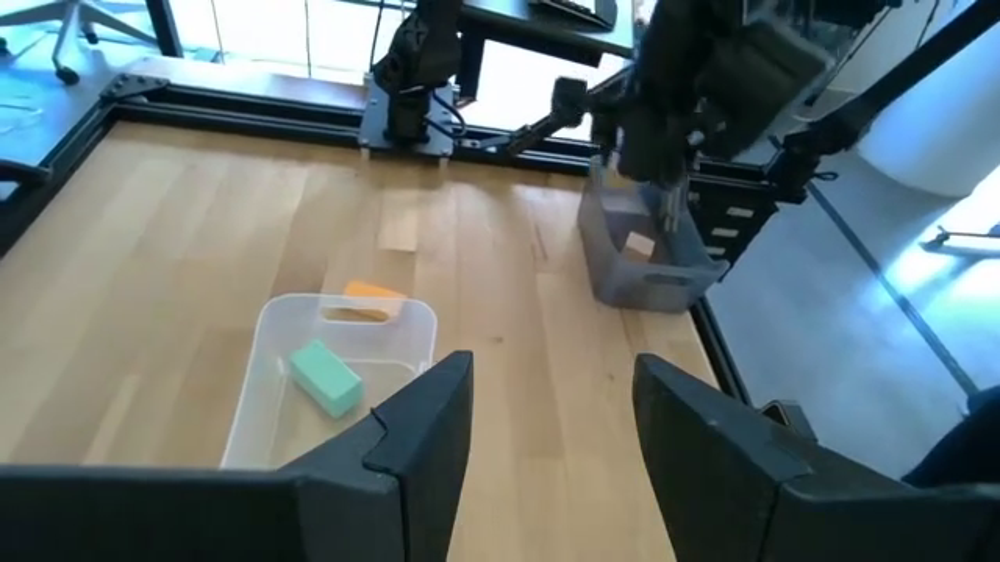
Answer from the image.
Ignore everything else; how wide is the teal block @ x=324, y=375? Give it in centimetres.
3.9

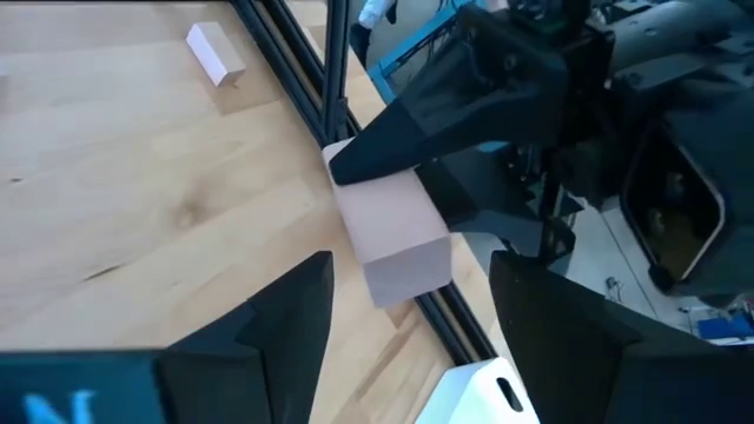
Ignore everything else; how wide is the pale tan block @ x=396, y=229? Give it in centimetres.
3.0

